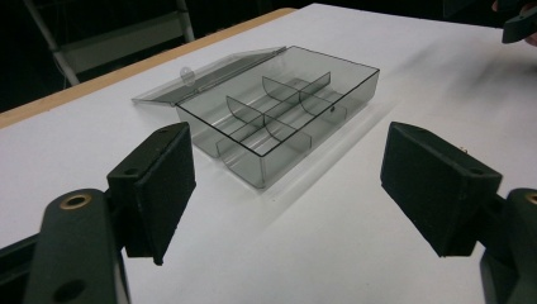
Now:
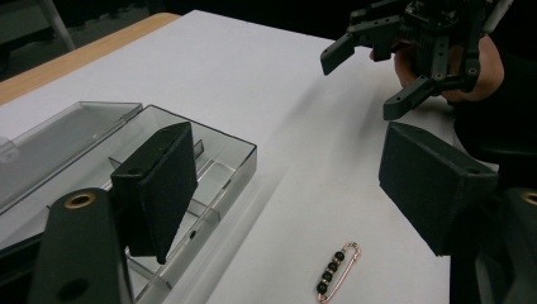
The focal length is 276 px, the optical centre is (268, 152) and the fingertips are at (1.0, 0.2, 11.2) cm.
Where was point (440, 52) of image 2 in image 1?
out of view
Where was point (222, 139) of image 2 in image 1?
[349, 67]
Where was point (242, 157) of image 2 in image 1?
[365, 76]
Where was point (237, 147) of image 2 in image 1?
[361, 71]
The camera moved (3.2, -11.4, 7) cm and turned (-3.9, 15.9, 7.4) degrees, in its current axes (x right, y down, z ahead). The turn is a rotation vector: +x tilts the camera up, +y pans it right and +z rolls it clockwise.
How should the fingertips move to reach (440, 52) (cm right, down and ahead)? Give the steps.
Match in image 1: out of view, so can't triangulate
Depth ≈ 22.6 cm
Right of the camera ≈ 14.2 cm
Down from the camera ≈ -8.3 cm
Offset = (right, down, depth) - fingertips = (14.2, -8.3, 22.6) - (1.0, 0.2, 11.2) = (13.2, -8.5, 11.4) cm
Between the fingers? no
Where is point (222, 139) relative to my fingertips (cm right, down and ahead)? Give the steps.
Match in image 1: (349, 67)
Lens distortion: small
Without the rotation = (349, 67) rotated by (3.9, -15.9, -7.4) degrees = (259, 45)
Disparity in y = 45 - 139 = -94 px
Pixels from centre = 45 - 152 = -107 px
Depth = (focal length × move down - pixels from centre × move ahead) / disparity = (276 × (-11.4) - (-107) × 7) / (-94) = (-3146.4 - (-749)) / (-94) = -2397.4 / (-94) = 25.5 cm
Right of the camera = (x - centre x) × depth / focal length = (222 - 268) × 25.5 / 276 = -4.2 cm
Down from the camera = (y - centre y) × depth / focal length = (139 - 152) × 25.5 / 276 = -1.2 cm
Offset = (right, down, depth) - fingertips = (-4.2, -1.2, 25.5) - (1.0, 0.2, 11.2) = (-5.2, -1.4, 14.3) cm
Between the fingers? no
